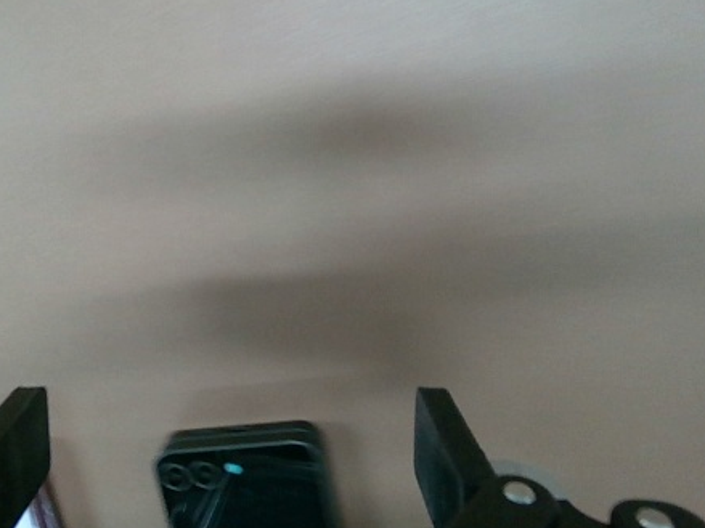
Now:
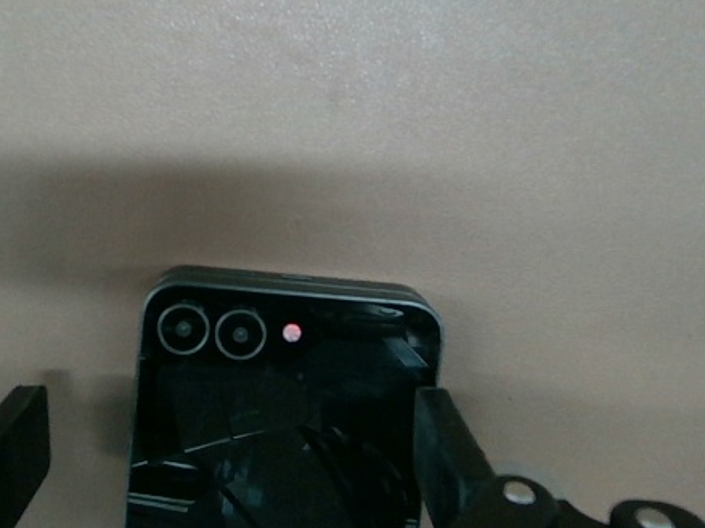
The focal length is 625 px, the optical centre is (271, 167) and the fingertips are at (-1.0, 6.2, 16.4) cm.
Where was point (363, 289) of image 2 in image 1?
[271, 433]
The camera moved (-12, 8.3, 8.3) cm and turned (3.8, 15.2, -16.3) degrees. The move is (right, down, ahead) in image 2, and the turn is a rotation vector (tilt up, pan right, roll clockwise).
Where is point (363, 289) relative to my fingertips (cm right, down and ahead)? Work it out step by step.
Match in image 1: (271, 433)
Lens distortion: small
With the camera's turn undone = (271, 433) rotated by (-3.8, -15.2, 16.3) degrees = (11, 463)
Parallax in x = 11 - 363 = -352 px
Pixels from centre = 11 - 271 = -260 px
Depth = (focal length * move right - pixels from centre * move ahead) / parallax = (625 * (-12) - (-260) * 8.3) / (-352) = (-7500 - (-2158)) / (-352) = -5342 / (-352) = 15.2 cm
Right of the camera = (x - centre x) * depth / focal length = (363 - 271) * 15.2 / 625 = 2.2 cm
Down from the camera = (y - centre y) * depth / focal length = (289 - 167) * 15.2 / 625 = 3.0 cm
From the fingertips = (right, down, depth) - fingertips = (2.2, 3.0, 15.2) - (-1.0, 6.2, 16.4) = (3.2, -3.2, -1.2) cm
Would closing now pinch that exact spot? no
